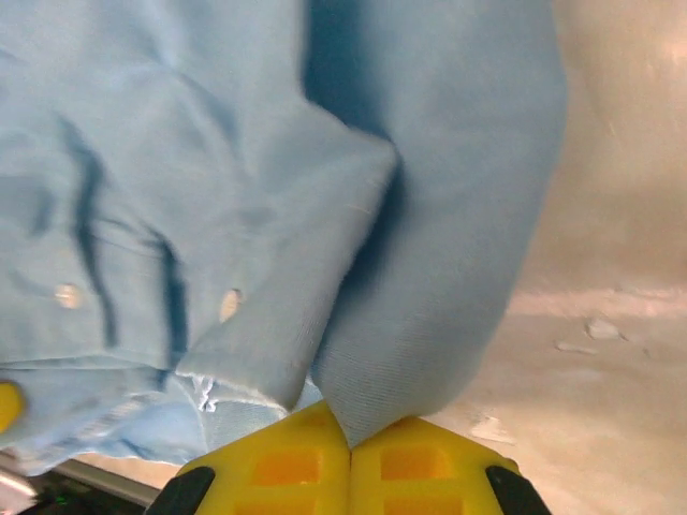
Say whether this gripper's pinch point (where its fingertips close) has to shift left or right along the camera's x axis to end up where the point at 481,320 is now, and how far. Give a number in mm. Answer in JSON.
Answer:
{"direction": "right", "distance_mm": 33}

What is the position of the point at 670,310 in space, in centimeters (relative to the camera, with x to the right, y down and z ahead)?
(8.8, 1.3, 11.2)

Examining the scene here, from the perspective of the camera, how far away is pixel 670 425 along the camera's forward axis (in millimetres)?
124

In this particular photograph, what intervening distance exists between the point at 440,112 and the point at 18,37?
157 millimetres

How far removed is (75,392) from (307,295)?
16.8cm

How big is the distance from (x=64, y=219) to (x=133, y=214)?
0.122ft

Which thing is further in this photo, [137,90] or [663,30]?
[137,90]

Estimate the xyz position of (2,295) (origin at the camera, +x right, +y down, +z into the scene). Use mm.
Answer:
(-166, 16, 203)

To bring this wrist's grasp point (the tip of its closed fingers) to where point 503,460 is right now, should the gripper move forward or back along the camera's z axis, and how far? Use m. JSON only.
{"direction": "back", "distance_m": 0.028}

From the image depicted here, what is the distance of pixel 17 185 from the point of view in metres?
0.19

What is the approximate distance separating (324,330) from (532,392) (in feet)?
0.29

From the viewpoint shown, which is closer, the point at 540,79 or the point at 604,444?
the point at 540,79

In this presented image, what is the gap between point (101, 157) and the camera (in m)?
0.17

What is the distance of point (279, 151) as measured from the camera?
130mm

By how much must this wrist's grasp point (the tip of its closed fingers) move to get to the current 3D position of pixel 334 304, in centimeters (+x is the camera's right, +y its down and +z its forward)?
(-0.3, -2.6, 0.1)

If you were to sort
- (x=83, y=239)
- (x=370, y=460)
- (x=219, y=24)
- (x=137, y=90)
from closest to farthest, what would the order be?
(x=370, y=460)
(x=219, y=24)
(x=137, y=90)
(x=83, y=239)

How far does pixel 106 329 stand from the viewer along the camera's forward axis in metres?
0.19

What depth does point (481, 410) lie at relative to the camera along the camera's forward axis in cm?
15.3

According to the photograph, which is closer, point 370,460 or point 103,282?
point 370,460

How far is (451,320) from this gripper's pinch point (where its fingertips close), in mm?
33

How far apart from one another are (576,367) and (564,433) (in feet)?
0.09

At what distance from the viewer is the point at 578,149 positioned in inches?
4.28

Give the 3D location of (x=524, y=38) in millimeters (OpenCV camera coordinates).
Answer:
(44, -55, 102)

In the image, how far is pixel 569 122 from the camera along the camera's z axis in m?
0.11

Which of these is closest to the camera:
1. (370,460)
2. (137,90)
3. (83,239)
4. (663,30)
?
(370,460)

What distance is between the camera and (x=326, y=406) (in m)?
0.09

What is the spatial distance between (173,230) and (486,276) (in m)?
0.12
